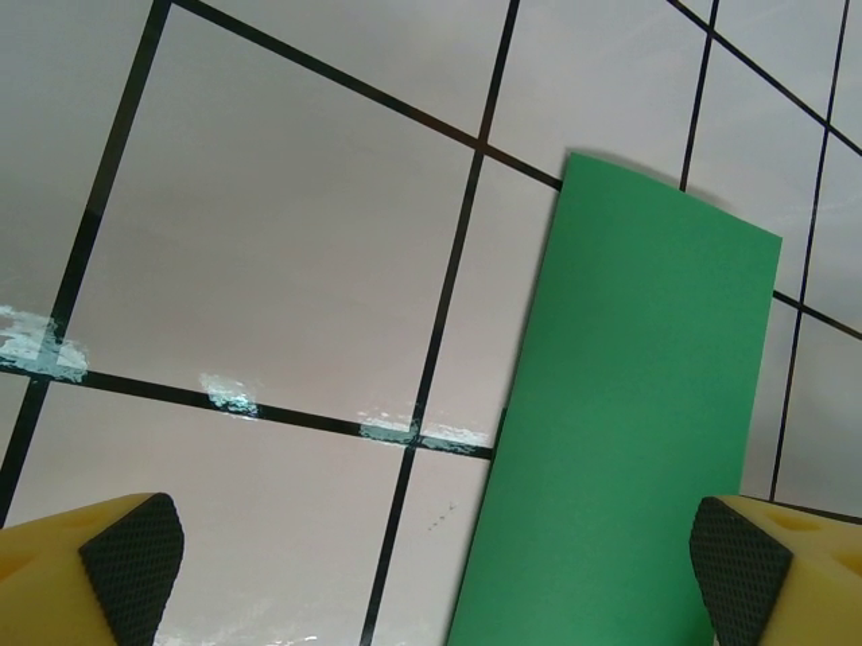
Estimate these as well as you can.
Operator: Please report the distance between the lens and the green paper sheet at pixel (629, 413).
Robot: 210 mm
Operator: what sideways move puts the gripper in line with the green paper sheet at pixel (629, 413)?
Robot: right 77 mm
